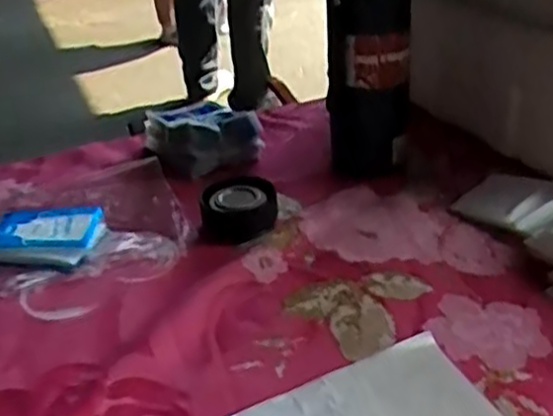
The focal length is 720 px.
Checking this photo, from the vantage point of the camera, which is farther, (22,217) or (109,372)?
(22,217)

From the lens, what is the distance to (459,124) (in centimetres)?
74.9

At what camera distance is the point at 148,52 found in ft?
6.68

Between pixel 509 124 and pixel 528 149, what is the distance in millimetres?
33

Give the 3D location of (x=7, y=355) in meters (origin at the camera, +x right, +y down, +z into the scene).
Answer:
(-0.191, 0.105, 0.529)

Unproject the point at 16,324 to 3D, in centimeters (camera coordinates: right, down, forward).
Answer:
(-19.4, 8.7, 55.4)

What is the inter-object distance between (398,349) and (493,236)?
6.33 inches

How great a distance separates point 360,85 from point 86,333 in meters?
0.31

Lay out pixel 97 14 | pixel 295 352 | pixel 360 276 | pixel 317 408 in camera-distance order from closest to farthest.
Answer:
pixel 317 408
pixel 295 352
pixel 360 276
pixel 97 14

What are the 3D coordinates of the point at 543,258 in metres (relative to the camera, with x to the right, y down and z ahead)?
(0.208, 0.039, 0.549)

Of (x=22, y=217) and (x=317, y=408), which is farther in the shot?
(x=22, y=217)

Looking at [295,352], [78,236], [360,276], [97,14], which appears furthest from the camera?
[97,14]

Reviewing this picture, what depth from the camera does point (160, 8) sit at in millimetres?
1926

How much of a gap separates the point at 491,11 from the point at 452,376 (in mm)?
357

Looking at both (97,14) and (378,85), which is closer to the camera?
(378,85)

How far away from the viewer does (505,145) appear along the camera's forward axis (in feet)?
2.36

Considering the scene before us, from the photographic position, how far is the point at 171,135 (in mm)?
731

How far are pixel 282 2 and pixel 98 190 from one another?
1.45 metres

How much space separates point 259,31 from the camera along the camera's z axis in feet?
6.23

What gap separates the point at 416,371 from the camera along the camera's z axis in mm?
473

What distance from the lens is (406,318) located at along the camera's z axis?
52.5 cm

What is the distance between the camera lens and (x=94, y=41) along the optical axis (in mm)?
1851
